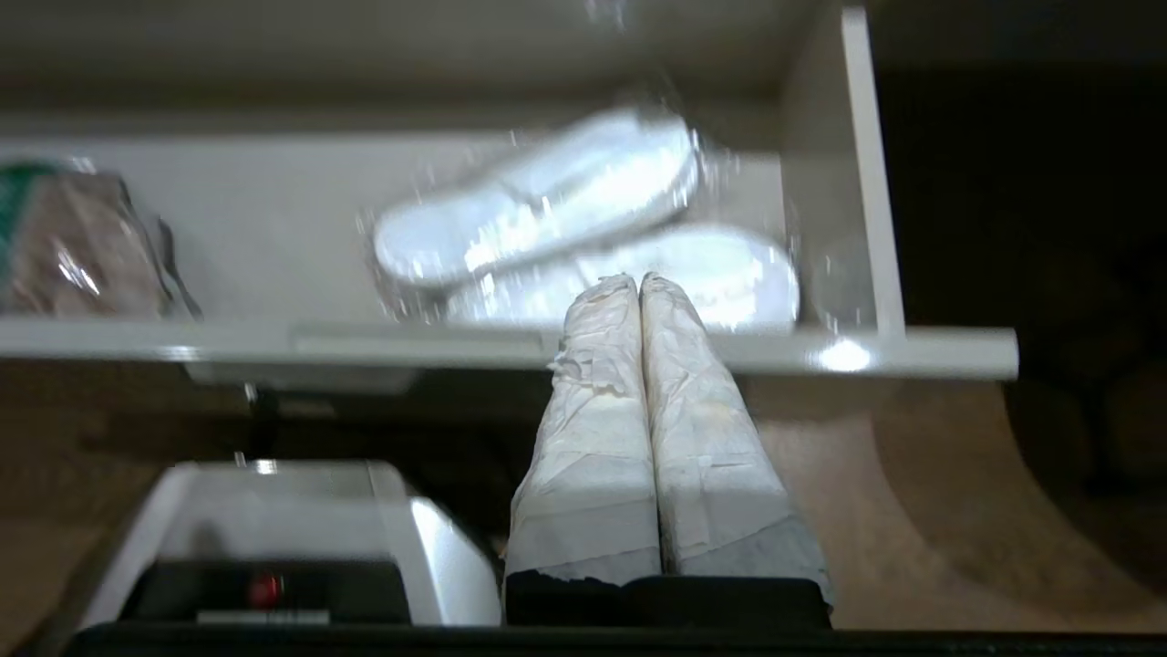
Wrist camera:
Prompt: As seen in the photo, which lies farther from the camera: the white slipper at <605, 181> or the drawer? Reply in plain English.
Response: Between the drawer and the white slipper at <605, 181>, the one that lies farther from the camera is the drawer.

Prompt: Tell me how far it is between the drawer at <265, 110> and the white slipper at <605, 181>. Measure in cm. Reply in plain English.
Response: The actual distance between the drawer at <265, 110> and the white slipper at <605, 181> is close to 34.3 centimetres.

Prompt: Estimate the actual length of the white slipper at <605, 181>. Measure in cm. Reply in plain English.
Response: The object referred to as the white slipper at <605, 181> is roughly 26.6 centimetres long.

